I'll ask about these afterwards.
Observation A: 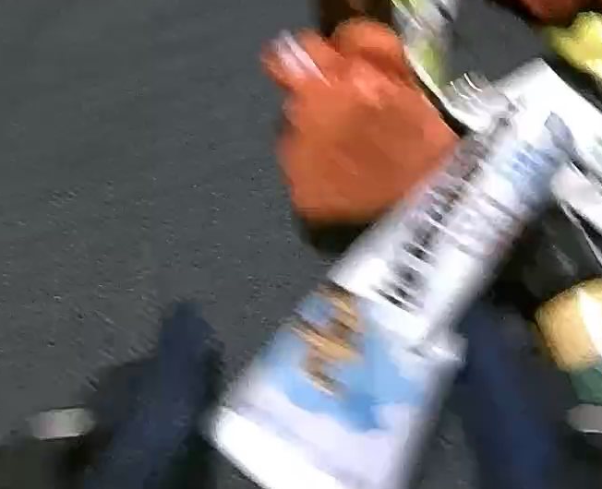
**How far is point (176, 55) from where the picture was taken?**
~7.5 inches

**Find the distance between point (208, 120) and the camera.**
~6.6 inches

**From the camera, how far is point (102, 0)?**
~8.8 inches

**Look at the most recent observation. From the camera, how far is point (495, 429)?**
~3.1 inches

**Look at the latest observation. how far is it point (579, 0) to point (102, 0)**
~7.7 inches

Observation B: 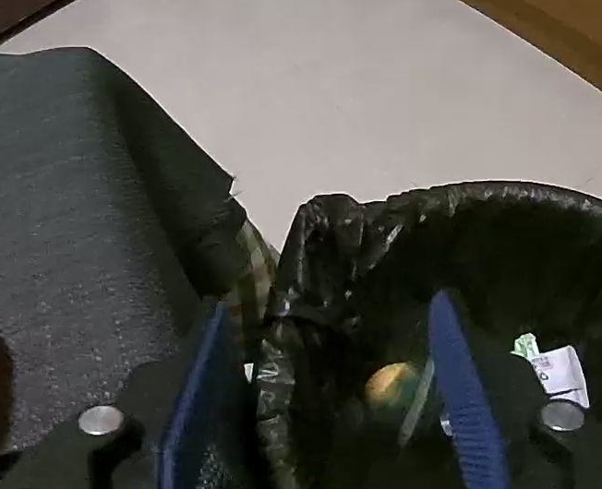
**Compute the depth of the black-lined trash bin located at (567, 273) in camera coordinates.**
~11.6 inches

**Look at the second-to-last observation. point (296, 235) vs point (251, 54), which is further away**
point (251, 54)

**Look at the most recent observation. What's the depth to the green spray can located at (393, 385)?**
~11.7 inches

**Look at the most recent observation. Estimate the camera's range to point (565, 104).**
~39.2 inches

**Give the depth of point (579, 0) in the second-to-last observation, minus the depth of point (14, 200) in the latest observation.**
-1.1 inches

